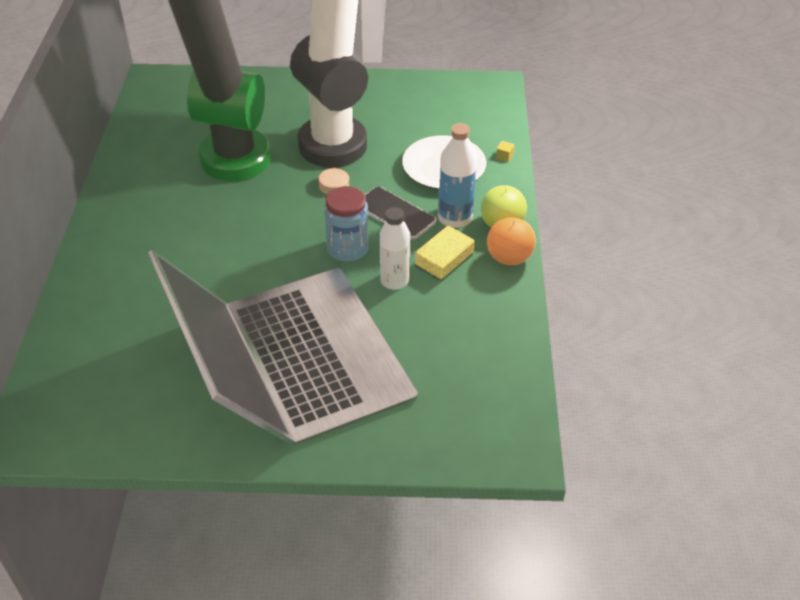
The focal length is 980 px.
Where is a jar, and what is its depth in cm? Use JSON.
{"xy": [346, 223], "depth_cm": 163.9}
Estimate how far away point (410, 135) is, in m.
1.963
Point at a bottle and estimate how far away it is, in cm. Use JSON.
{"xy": [394, 250], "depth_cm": 159.8}
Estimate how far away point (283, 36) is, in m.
3.497
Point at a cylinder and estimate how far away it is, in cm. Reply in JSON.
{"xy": [332, 180], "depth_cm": 183.2}
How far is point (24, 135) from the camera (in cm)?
156.8
